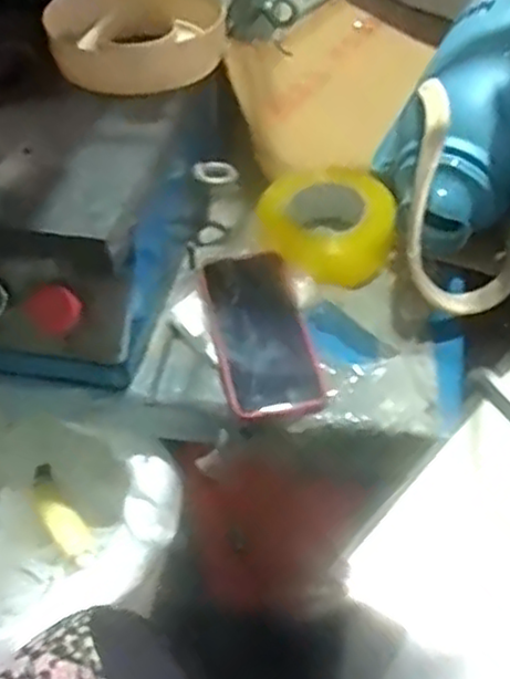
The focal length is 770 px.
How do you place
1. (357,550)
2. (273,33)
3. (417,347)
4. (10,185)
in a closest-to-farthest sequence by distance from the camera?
(357,550) < (10,185) < (417,347) < (273,33)

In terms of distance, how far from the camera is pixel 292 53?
102.4cm

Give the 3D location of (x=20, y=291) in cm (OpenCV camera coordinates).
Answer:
(-19.1, -3.9, 63.1)

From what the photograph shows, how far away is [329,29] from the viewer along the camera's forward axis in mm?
1035

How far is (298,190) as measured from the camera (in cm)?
72.1

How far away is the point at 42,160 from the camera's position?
0.61m

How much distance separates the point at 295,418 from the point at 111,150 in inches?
9.97

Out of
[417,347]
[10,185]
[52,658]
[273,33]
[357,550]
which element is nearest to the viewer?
[52,658]

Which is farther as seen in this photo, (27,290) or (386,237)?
(386,237)

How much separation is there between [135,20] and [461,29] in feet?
1.01

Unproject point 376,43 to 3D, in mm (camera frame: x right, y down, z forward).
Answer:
(161, -390, 1030)

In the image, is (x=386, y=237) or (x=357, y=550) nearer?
(x=357, y=550)

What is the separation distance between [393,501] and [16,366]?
336mm

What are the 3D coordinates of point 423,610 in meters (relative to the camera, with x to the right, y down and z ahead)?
(0.108, 0.175, 0.483)

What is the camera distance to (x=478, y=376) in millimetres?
622

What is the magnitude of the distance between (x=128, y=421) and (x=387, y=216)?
30.5 centimetres

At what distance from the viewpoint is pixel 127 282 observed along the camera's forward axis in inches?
23.94

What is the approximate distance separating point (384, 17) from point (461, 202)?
18.81 inches

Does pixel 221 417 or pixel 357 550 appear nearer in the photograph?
pixel 357 550

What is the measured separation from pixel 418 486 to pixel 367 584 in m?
0.08

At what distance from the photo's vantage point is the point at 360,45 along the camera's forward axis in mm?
1029

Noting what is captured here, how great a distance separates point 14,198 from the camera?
582 mm

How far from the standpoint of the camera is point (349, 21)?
3.410 ft
